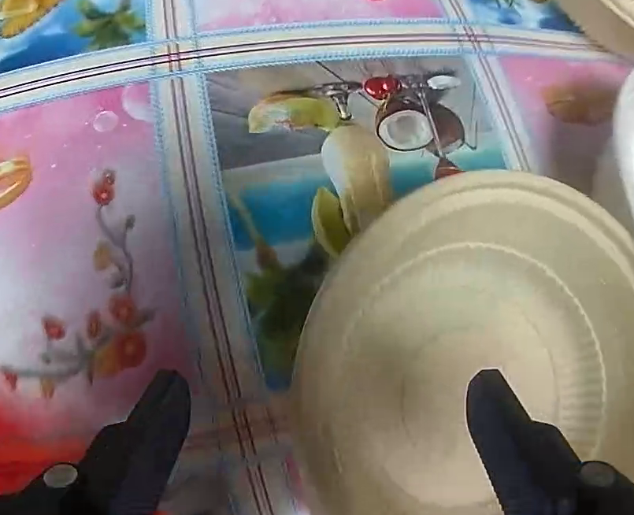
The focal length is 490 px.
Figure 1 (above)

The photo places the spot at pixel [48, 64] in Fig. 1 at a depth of eighteen centimetres.
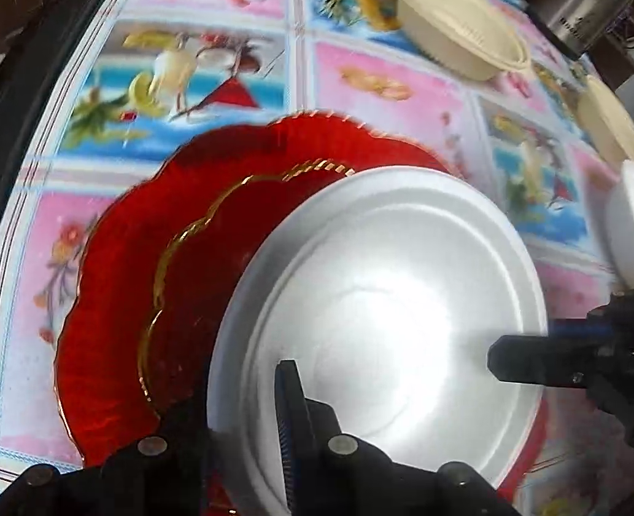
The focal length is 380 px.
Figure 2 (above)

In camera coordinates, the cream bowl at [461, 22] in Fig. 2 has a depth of thirty-three centimetres.
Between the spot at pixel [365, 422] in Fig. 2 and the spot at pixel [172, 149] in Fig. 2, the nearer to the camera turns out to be the spot at pixel [365, 422] in Fig. 2.
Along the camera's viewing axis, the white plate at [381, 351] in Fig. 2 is sixteen centimetres out.
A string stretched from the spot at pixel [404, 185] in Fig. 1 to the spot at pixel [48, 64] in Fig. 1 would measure sixteen centimetres.
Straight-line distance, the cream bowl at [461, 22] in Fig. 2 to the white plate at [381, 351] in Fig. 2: thirty-six centimetres.
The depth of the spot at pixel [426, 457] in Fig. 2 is fifteen centimetres.
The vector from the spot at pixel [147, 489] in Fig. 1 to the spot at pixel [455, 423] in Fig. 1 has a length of twelve centimetres.
